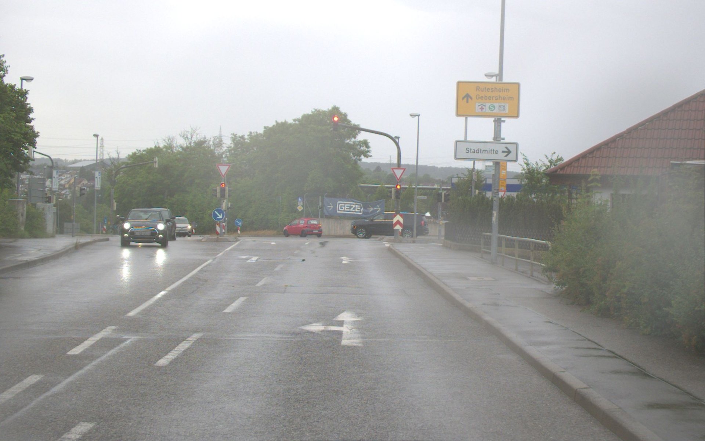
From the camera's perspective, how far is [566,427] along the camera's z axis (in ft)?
27.9

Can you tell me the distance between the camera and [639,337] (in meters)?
13.5

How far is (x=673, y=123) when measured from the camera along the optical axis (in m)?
38.0

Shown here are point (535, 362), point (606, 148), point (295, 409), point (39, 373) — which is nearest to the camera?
point (295, 409)

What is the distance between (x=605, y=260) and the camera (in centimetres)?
1686

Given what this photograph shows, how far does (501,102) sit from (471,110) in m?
0.78

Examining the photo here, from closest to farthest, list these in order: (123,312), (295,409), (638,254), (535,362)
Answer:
(295,409) → (535,362) → (638,254) → (123,312)

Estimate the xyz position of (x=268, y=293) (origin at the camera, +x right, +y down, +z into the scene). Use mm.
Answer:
(-1356, 1269, 20871)

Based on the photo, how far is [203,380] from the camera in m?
10.6

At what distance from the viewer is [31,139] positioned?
1436 inches

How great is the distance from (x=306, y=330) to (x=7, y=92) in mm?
24739

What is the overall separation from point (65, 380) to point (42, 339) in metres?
3.30

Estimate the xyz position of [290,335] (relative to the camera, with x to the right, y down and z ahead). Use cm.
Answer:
(-67, 133, 1411)

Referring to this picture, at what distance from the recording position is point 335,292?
70.0 ft

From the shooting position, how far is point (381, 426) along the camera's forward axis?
8.56m

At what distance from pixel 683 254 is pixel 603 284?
3.54m

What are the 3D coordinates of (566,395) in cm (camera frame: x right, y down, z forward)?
(172, 142, 1001)

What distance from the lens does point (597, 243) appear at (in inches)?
711

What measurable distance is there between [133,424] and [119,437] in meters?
0.55

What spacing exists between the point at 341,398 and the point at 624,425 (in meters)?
2.33

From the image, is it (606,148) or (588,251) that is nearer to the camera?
(588,251)

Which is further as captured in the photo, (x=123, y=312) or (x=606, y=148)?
(x=606, y=148)

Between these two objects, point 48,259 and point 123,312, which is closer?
point 123,312
